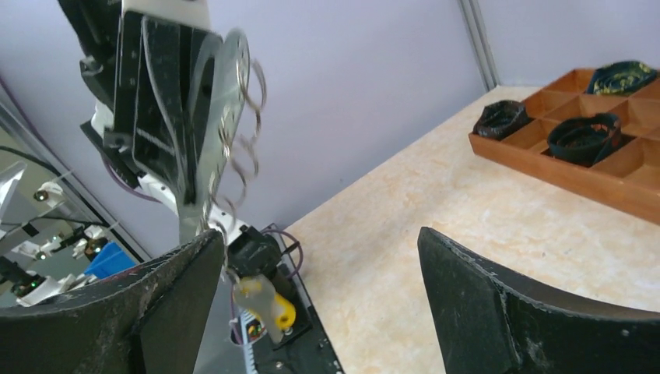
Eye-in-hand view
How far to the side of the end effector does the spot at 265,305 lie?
Left by 94 mm.
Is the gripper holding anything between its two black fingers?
No, there is nothing between the gripper's fingers.
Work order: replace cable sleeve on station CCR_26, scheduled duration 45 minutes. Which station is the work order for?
The work order is for station CCR_26.
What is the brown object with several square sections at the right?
A tray divided into compartments
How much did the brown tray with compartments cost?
The photo can't show what the tray cost.
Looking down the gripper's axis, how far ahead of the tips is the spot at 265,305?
Approx. 113 mm.
